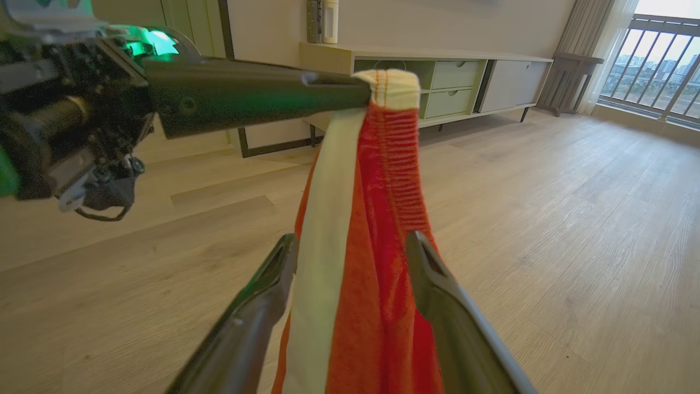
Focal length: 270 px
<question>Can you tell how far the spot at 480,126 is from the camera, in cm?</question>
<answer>222.8</answer>
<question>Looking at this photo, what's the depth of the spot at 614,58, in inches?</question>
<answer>107.1</answer>
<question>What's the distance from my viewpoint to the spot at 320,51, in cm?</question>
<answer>121.2</answer>
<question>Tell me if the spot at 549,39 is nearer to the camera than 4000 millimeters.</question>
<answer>Yes.</answer>
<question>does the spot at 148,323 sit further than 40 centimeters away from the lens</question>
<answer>Yes.</answer>
